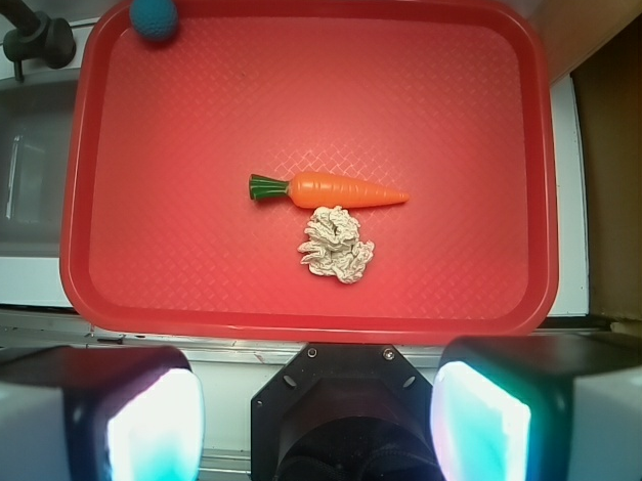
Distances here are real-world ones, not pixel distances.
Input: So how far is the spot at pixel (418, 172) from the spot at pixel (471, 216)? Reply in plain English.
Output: About 0.058m, straight-line.
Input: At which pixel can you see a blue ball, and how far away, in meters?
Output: (155, 14), 0.275m
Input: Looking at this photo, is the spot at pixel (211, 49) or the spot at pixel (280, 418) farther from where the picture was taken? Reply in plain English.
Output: The spot at pixel (211, 49), it's more distant.
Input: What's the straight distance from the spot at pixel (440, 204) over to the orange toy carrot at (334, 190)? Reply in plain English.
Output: Just about 0.094m.
